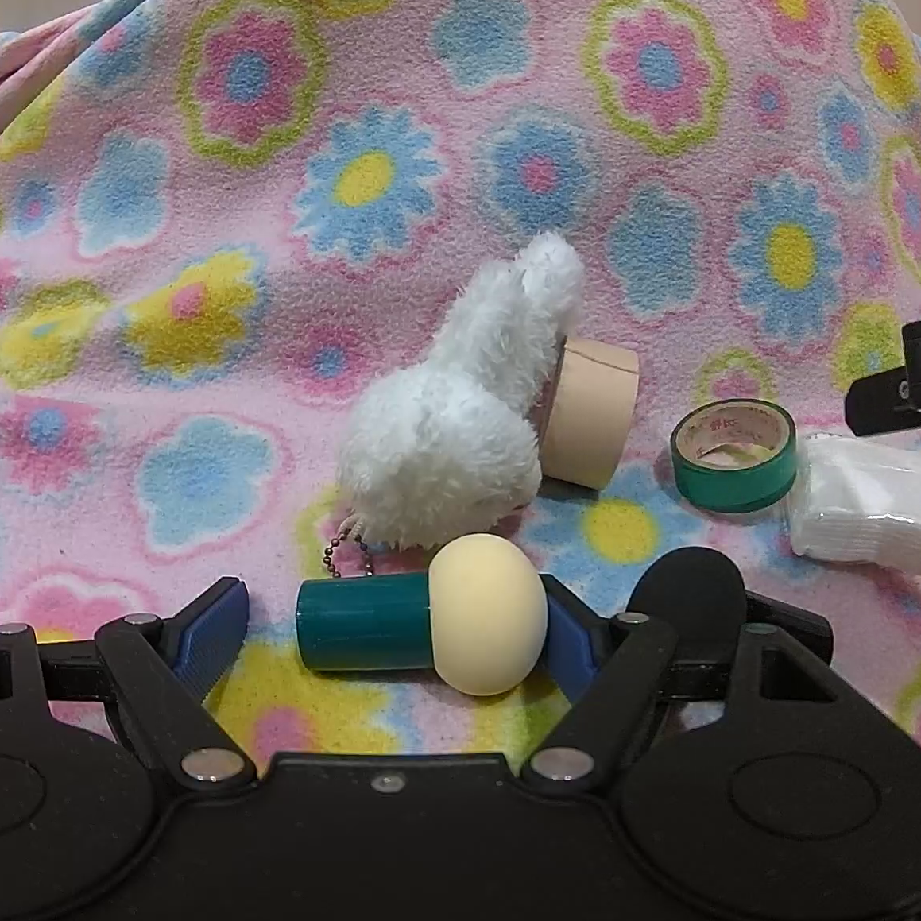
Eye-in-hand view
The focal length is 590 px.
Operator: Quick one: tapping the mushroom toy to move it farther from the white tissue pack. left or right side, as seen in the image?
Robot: right
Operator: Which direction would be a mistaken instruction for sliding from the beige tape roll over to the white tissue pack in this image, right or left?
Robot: left
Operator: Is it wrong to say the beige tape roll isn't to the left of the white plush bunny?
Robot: no
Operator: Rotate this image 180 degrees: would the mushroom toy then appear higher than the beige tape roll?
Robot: yes
